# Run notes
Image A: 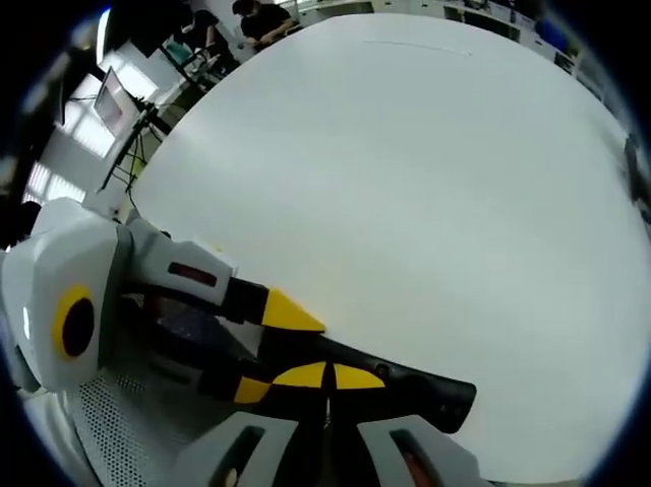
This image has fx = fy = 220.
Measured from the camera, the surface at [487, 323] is 0.114 m away.
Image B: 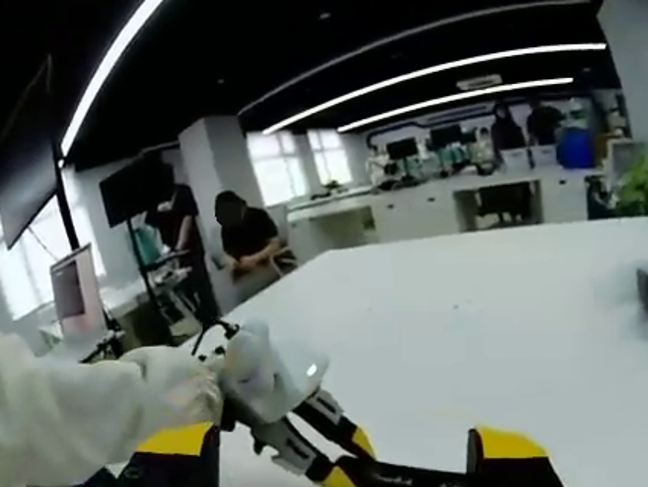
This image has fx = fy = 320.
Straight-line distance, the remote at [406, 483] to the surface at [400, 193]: 2.619 m.
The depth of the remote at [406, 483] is 0.242 m.
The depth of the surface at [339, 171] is 5.052 m.
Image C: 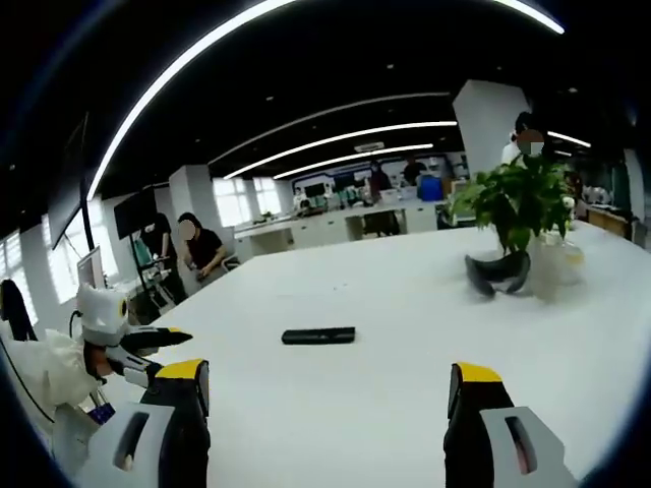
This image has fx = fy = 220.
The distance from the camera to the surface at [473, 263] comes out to 0.395 m.
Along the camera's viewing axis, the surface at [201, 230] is 1.855 m out.
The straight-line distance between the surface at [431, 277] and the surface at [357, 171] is 4.396 m.
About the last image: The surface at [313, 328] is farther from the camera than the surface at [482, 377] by 0.352 m.
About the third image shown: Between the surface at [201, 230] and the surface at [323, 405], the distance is 2.093 m.
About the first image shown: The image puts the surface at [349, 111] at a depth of 0.205 m.
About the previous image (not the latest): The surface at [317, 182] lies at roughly 4.963 m from the camera.
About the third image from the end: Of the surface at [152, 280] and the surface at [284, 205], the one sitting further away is the surface at [284, 205].
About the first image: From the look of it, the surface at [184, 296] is 0.087 m from the camera.
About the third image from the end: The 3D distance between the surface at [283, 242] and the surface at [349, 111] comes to 0.173 m.
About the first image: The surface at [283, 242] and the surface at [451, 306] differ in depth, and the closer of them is the surface at [451, 306].
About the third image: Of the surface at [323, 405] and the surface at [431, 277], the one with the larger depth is the surface at [431, 277].
